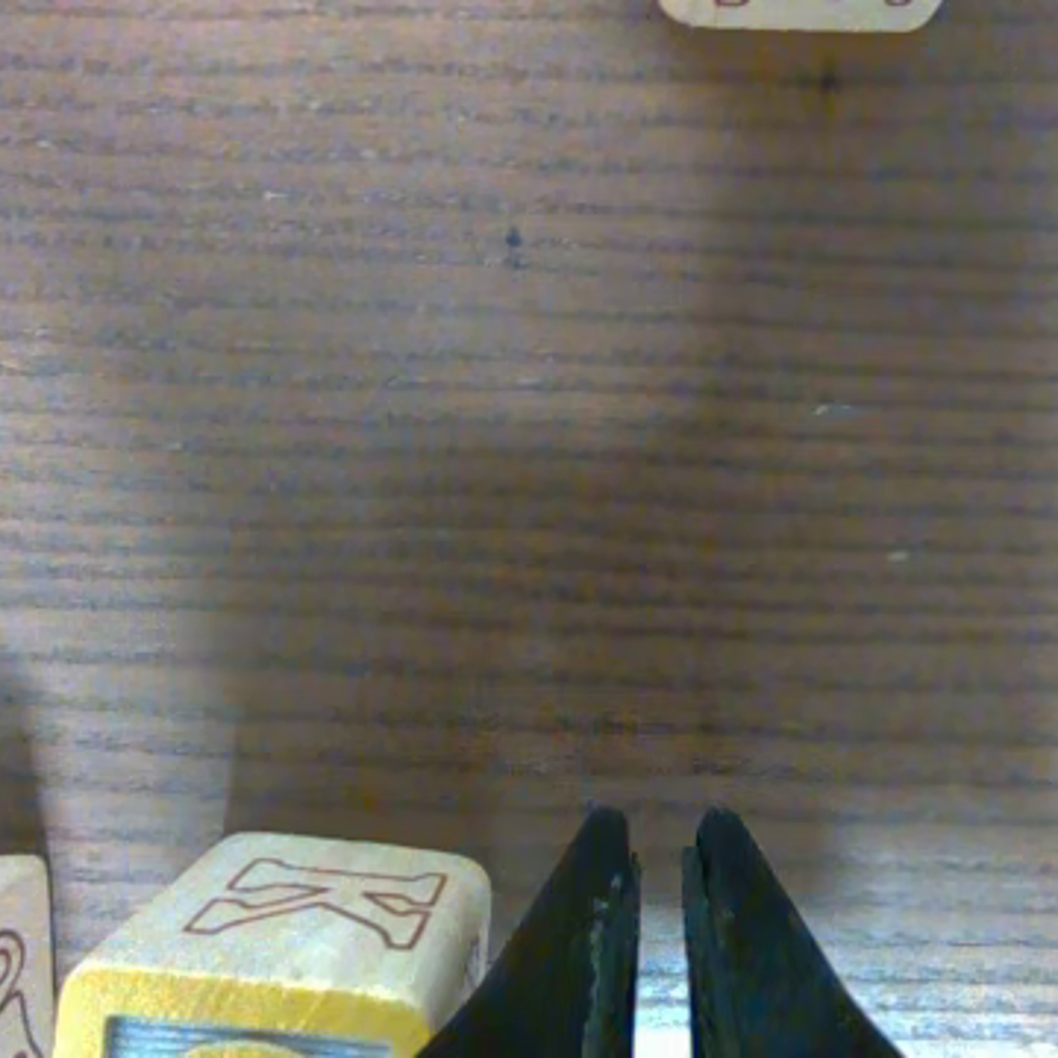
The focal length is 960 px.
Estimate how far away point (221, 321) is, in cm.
10.2
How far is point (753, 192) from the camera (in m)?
0.103
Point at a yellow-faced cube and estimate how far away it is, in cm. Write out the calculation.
Location: (304, 953)
Edge pixels: (98, 946), (483, 946)
Size in pixels = 483 - 98 = 385 px
True size ~ 3.3 cm
Distance from the camera = focal length * true size / size in pixels = 960 * 3.3 / 385 = 8.2 cm
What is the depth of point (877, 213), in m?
0.104
